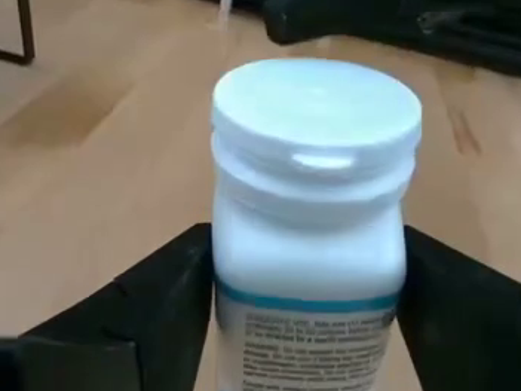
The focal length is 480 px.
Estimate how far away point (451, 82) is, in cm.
44.4
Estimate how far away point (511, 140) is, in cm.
37.2
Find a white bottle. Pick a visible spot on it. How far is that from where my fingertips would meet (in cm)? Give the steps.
Where the fingertips would meet: at (304, 249), depth ≈ 11.0 cm
White bottle: at (310, 220), depth ≈ 8.0 cm
Ahead = object depth − fingertip depth = 8.0 − 11.0 = -3.0 cm
Right of the fingertips ≈ -0.2 cm
Down from the fingertips ≈ -1.0 cm
Total distance = √(ahead² + right² + down²) = √((-3.0)² + (-0.2)² + (-1.0)²) = 3.2 cm
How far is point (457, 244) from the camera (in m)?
0.260
